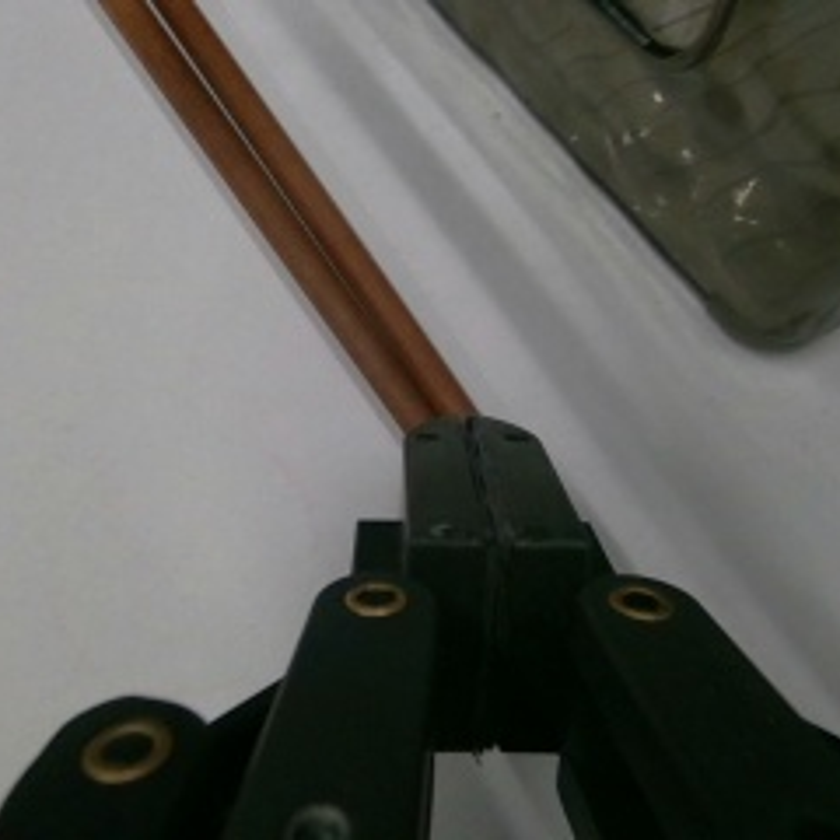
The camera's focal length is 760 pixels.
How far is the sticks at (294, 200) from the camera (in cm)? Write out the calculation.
Actual size ~ 1.4 cm
Edges: (258, 226), (319, 183)
Size in the image = sqrt((319 - 258)**2 + (226 - 183)**2) = 75 px
Distance from the camera = focal length * actual size / size in the image = 760 * 1.4 / 75 = 14.2 cm
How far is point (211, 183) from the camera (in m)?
0.142
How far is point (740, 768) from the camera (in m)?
0.051
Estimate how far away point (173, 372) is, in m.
0.125
